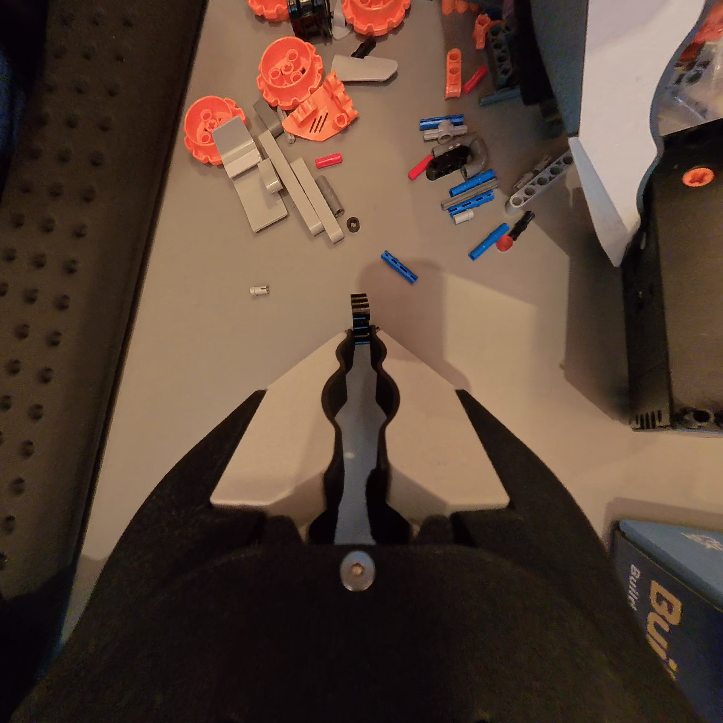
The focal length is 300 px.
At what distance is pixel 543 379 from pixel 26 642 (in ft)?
1.070

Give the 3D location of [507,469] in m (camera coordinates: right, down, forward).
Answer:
(0.034, 0.025, 0.071)

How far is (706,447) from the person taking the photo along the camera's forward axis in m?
0.147

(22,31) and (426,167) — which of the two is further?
(22,31)

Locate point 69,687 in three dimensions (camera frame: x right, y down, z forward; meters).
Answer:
(-0.039, 0.044, 0.041)

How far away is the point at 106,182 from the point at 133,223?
2.5 cm

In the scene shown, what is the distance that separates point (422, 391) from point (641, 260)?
0.357ft

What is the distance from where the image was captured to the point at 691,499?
0.479ft

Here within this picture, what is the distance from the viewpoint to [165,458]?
0.607ft

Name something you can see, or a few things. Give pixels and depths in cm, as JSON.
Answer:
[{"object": "blue pin", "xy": [399, 267], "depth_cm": 16.8}, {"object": "small black toothed gear", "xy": [360, 309], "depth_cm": 13.7}, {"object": "dark perforated mat", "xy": [58, 235], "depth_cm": 18.1}]

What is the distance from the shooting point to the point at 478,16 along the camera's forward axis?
167mm

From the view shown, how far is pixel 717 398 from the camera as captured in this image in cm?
9.0

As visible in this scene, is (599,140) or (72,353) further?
(72,353)

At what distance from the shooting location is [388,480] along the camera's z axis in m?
0.072

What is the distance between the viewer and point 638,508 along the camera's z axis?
0.489ft

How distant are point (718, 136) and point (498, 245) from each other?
0.257ft

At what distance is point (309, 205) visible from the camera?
0.573ft

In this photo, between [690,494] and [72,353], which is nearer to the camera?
[690,494]
